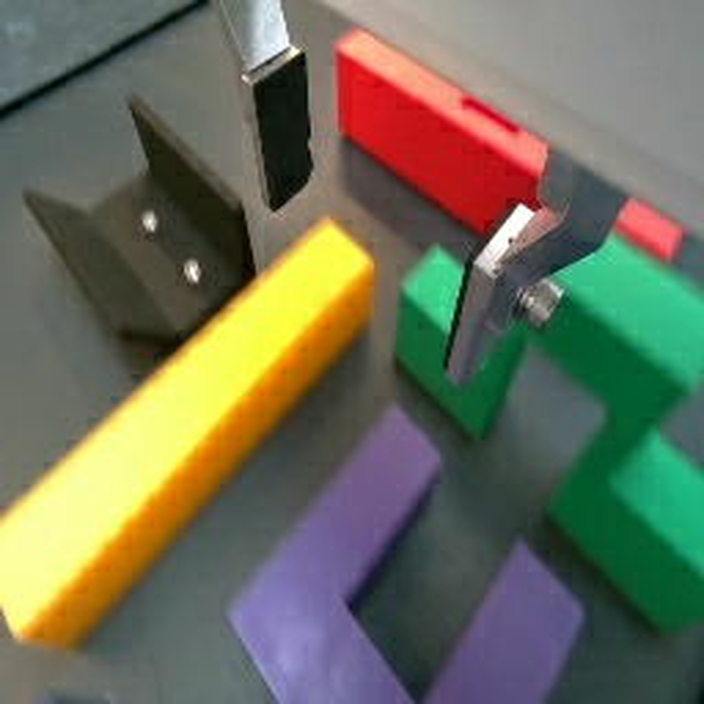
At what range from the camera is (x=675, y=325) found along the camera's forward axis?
138 mm

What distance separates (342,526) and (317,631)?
0.105 feet

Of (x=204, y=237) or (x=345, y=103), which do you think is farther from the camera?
(x=345, y=103)

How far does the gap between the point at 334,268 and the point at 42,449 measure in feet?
0.577

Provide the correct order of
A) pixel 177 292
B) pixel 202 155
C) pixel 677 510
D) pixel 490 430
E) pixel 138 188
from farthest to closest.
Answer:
1. pixel 202 155
2. pixel 138 188
3. pixel 177 292
4. pixel 490 430
5. pixel 677 510

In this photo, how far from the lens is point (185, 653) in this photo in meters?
0.189

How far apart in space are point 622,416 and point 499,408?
87 millimetres

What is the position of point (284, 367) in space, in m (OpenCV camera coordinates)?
(-0.030, 0.006, 0.217)

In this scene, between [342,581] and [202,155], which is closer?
[342,581]

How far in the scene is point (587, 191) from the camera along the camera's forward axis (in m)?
0.093

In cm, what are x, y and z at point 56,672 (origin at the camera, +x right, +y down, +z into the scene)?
(-12.6, 10.5, 18.6)

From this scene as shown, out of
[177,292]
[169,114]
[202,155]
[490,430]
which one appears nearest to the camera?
[490,430]

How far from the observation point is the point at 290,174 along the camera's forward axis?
16.2 cm

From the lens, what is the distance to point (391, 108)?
11.59 inches

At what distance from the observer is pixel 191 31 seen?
16.70 inches

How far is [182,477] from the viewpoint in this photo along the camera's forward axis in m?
0.193

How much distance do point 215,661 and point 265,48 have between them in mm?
184

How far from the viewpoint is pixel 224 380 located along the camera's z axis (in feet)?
0.674

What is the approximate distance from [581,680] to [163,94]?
429mm

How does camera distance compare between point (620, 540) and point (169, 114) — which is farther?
point (169, 114)

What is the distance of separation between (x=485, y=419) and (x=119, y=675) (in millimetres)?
191

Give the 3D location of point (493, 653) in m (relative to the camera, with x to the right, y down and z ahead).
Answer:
(0.056, 0.086, 0.161)

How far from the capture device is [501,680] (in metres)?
0.157
